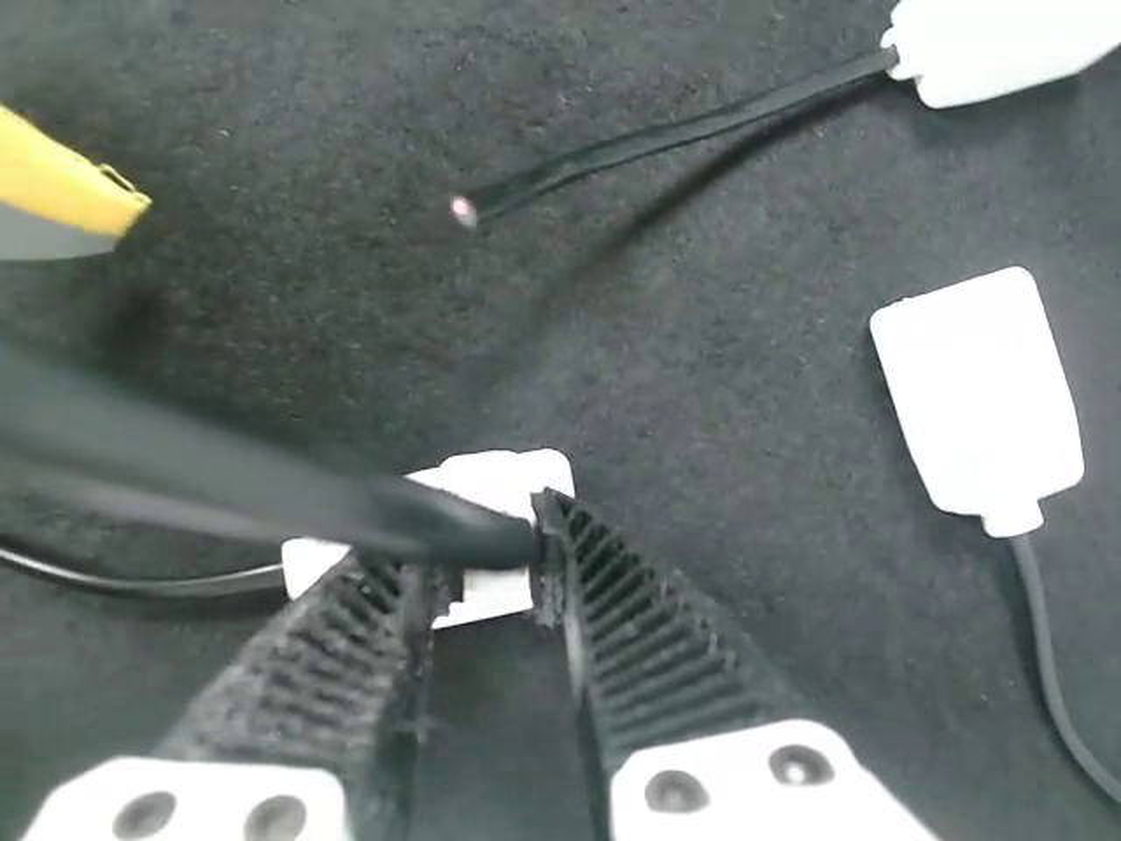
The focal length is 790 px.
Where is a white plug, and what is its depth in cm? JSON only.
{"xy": [967, 351], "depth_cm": 17.0}
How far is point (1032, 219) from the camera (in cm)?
19.6
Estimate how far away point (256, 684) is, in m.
0.09
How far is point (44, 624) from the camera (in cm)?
15.5
